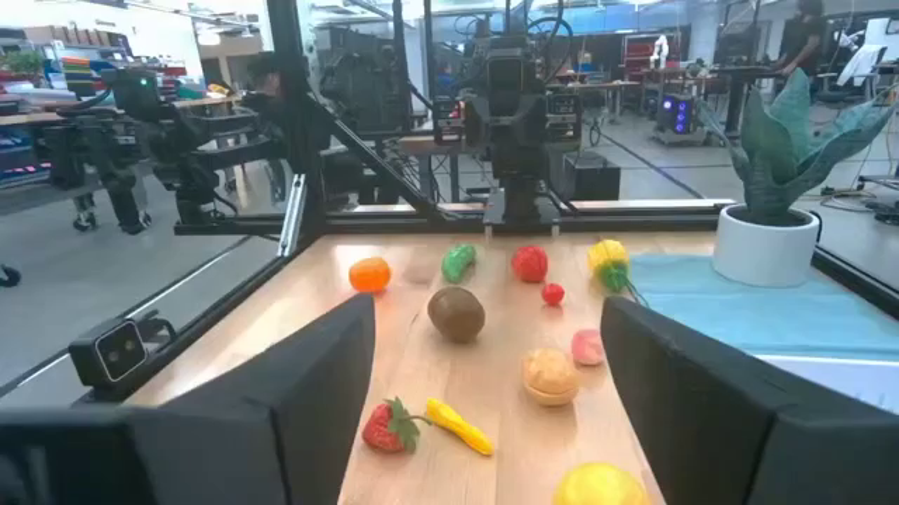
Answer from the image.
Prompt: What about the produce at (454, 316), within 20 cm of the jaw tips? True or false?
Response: false

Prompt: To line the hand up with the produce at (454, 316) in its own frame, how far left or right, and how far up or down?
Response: left: 0.5 cm and down: 15.9 cm

